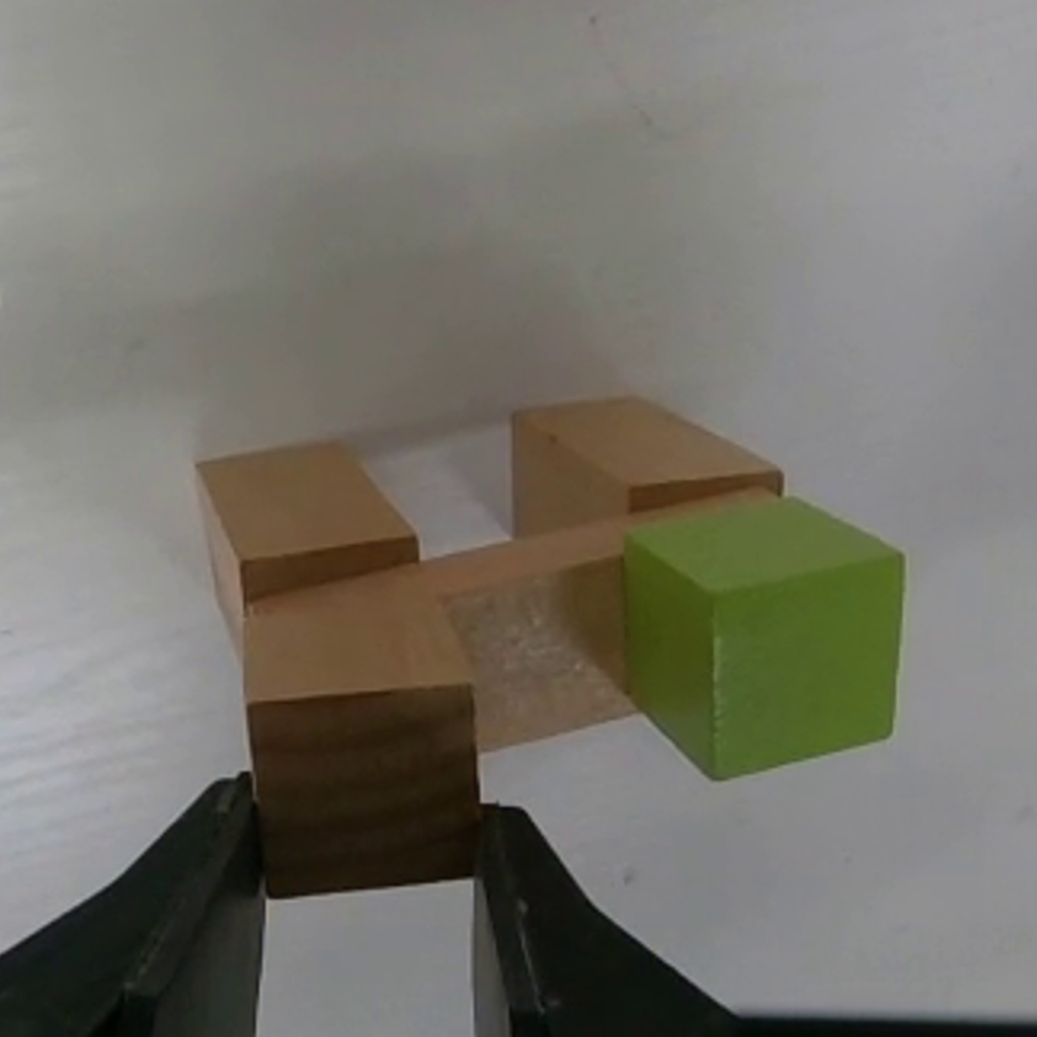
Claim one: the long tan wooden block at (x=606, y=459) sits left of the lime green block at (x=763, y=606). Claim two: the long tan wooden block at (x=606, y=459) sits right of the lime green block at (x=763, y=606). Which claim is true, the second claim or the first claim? the first claim
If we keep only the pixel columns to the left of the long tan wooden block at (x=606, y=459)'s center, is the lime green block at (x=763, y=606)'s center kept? no
